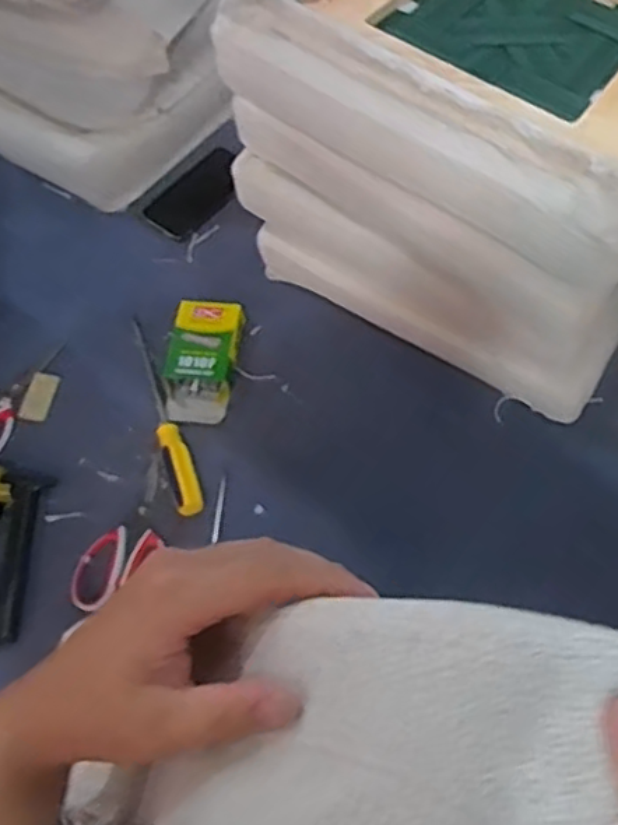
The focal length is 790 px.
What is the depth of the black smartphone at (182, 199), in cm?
109.6
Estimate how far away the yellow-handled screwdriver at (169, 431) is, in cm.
94.5
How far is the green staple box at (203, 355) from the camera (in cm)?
97.3
